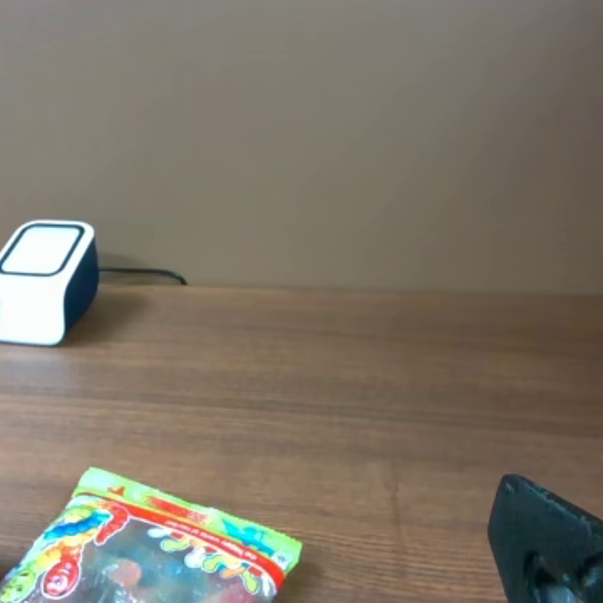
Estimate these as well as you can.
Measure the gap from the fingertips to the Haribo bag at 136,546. That's about 7.7 inches.
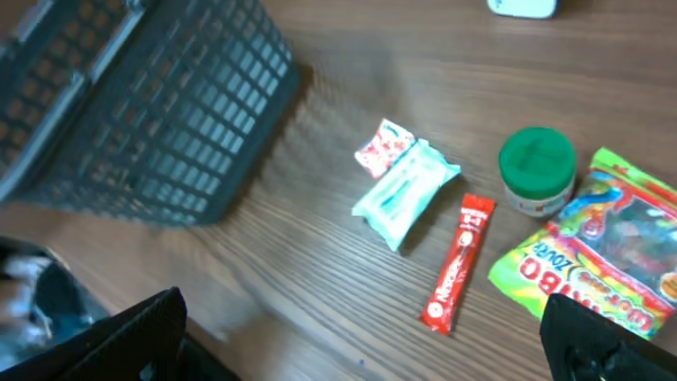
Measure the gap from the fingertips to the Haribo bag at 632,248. That's about 13.2 inches.
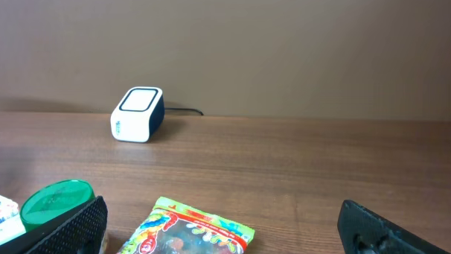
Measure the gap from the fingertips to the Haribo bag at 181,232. That's about 7.7 inches.
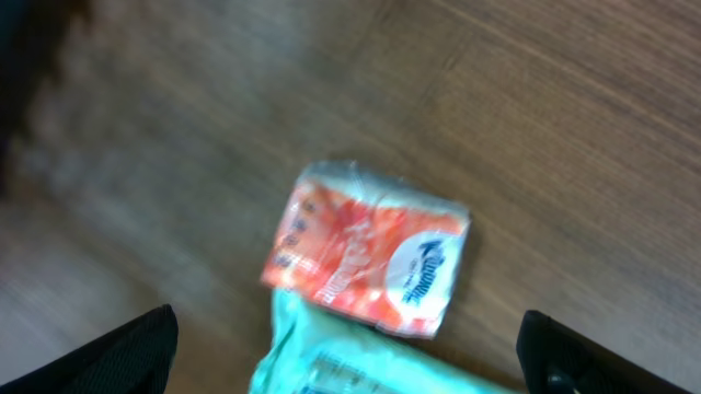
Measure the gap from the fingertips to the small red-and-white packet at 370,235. That's about 1.9 inches.
